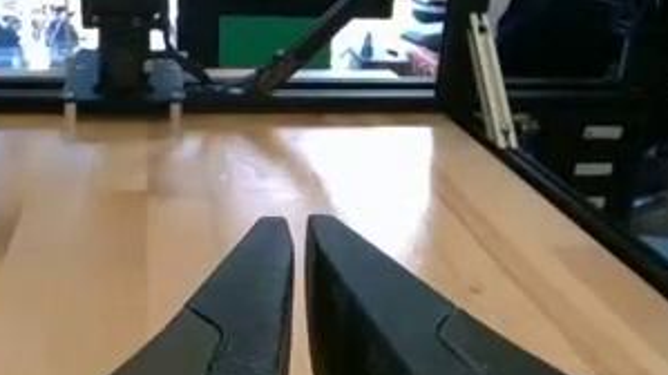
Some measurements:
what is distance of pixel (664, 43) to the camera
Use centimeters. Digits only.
83.9
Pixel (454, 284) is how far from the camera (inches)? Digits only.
19.6
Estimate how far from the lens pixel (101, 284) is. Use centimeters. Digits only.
44.6
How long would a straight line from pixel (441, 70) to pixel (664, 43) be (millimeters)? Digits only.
243
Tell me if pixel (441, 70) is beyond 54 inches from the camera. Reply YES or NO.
NO
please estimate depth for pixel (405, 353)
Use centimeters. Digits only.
6.8
